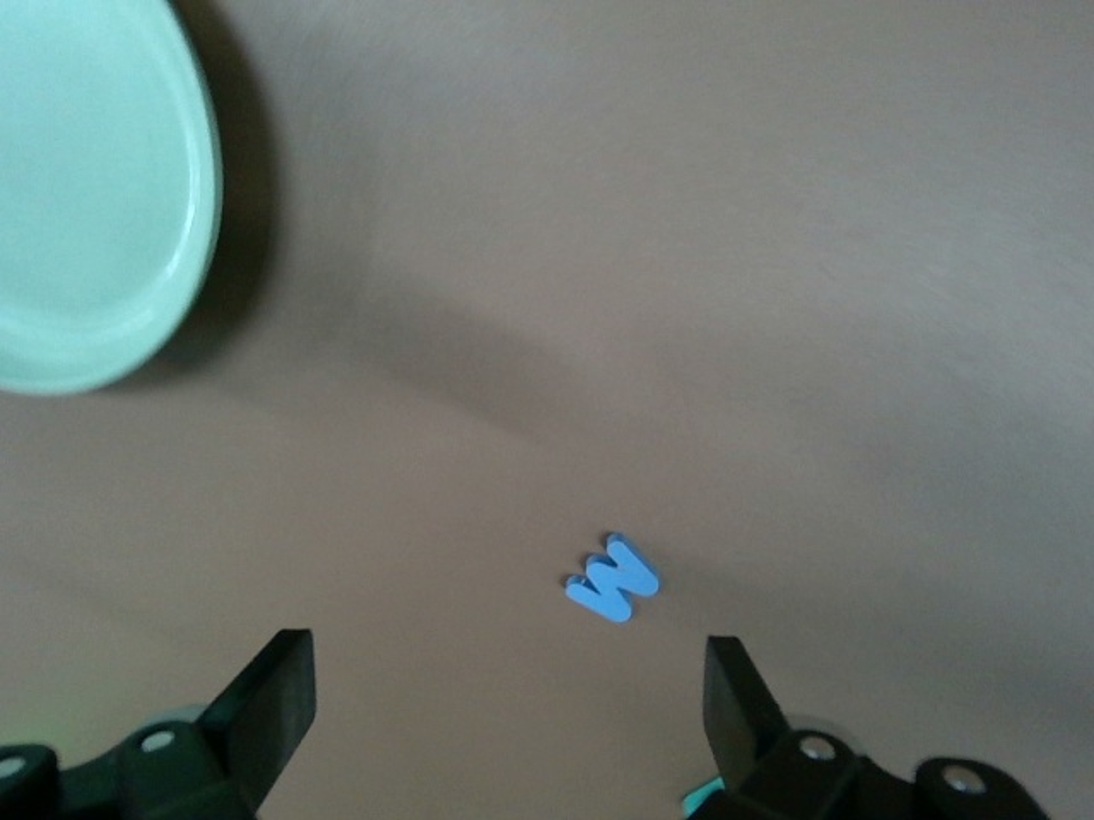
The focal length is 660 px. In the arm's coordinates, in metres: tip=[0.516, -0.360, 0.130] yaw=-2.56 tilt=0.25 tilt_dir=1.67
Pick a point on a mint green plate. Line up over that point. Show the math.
Mint green plate: pixel (108, 128)
Spot straight below the gripper: (564, 463)
Gap right in the picture: about -0.181 m
Gap up in the picture: about 0.143 m
Picture right, in the arm's axes = (cos(yaw), sin(yaw)) = (cos(-2.56), sin(-2.56)) = (-0.836, -0.549)
Picture up, in the arm's axes = (-sin(yaw), cos(yaw)) = (0.549, -0.836)
Move = gap right * picture right + gap up * picture up = -0.181 * (-0.836, -0.549) + 0.143 * (0.549, -0.836) = (0.230, -0.020) m
Target = tip + move = (0.516, -0.360) + (0.230, -0.020) = (0.746, -0.380) m
Length of the move = sqrt(0.230^2 + (-0.020)^2) = 0.231 m
Lined up before moving (within 0.02 m)? 0.231 >= 0.02, so no
